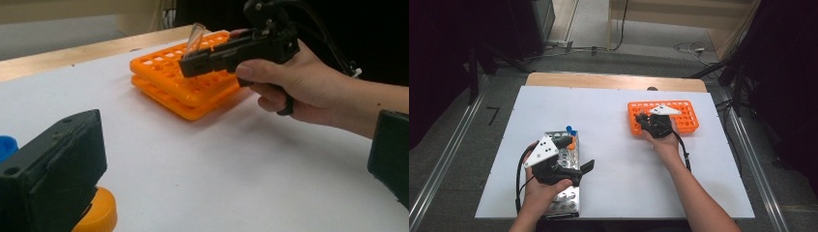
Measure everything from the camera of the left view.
> Who's farther from the camera here, the spot at pixel column 176, row 144 or the spot at pixel column 154, row 184?
A) the spot at pixel column 154, row 184 B) the spot at pixel column 176, row 144
B) the spot at pixel column 176, row 144
> The spot at pixel column 345, row 93 is how far from the camera?
A) 28.6 cm B) 51.8 cm C) 93.9 cm
A) 28.6 cm
> I'd like the distance from the camera to the spot at pixel column 154, row 202.
A) 26.0 cm B) 14.4 cm C) 47.0 cm
A) 26.0 cm
> Straight-line distance, the spot at pixel column 336, row 222 to the spot at pixel column 345, row 93?
A) 13.5 cm B) 19.9 cm C) 29.2 cm D) 9.2 cm
A) 13.5 cm
> Is the spot at pixel column 291, row 191 less than 60 cm away from where the picture was taken?
A) Yes B) No
A) Yes
> does the camera sit more than 40 cm from the spot at pixel column 29, row 134
A) No B) Yes
A) No
> Depth to the spot at pixel column 336, row 222, please.
A) 27.5 cm B) 131.2 cm C) 286.9 cm D) 60.0 cm
A) 27.5 cm
